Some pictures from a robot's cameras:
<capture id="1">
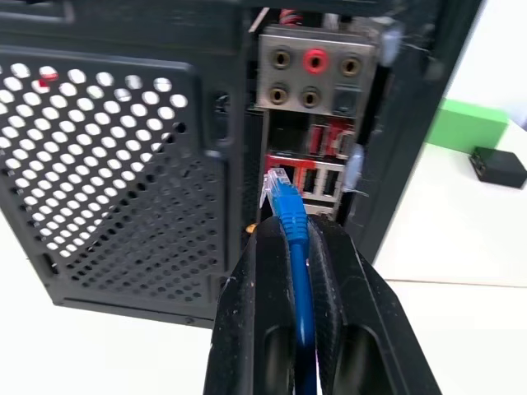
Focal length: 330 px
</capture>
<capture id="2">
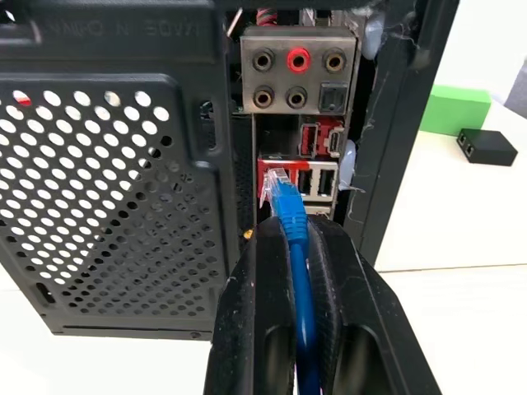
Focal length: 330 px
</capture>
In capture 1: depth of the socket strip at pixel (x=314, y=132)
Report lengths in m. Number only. 0.131
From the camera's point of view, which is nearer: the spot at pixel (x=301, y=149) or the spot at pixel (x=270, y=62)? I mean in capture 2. spot at pixel (x=270, y=62)
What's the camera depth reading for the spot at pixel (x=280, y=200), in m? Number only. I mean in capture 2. 0.114
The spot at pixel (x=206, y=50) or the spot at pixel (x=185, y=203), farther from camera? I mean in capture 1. spot at pixel (x=185, y=203)
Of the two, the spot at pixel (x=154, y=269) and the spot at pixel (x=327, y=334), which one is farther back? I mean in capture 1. spot at pixel (x=154, y=269)
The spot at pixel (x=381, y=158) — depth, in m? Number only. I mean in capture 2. 0.133
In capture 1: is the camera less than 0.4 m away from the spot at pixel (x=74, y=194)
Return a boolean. true
